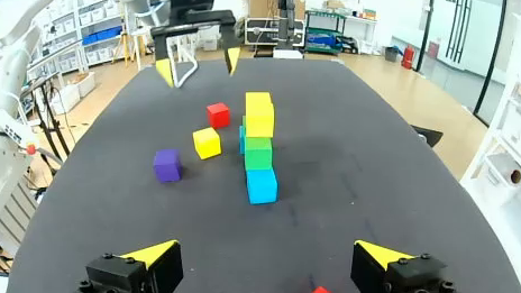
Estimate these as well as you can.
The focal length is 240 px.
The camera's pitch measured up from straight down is 53 deg.
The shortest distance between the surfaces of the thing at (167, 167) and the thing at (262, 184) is 0.090 m.
